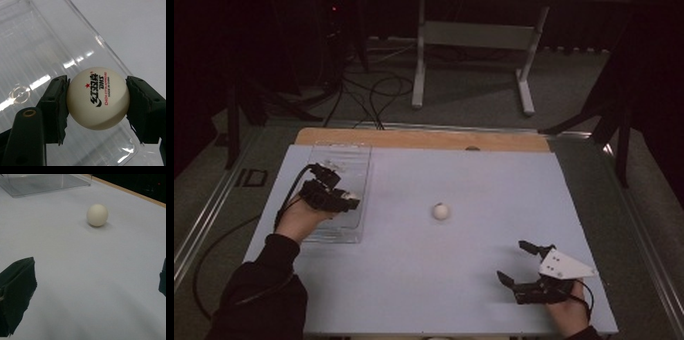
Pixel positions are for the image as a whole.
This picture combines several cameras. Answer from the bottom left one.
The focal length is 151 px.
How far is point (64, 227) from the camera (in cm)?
27.3
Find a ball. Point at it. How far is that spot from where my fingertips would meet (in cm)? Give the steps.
Where the fingertips would meet: pixel (93, 265), depth: about 11.2 cm
Ball: pixel (97, 215), depth: about 26.0 cm
Ahead = object depth - fingertip depth = 26.0 - 11.2 = 14.8 cm
Right of the fingertips: about 1.7 cm
Down from the fingertips: about -7.9 cm
Straight-line distance = sqrt(ahead^2 + right^2 + down^2) = sqrt(14.8^2 + 1.7^2 + (-7.9)^2) = 16.9 cm
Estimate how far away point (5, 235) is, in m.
0.240
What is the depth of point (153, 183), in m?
1.314
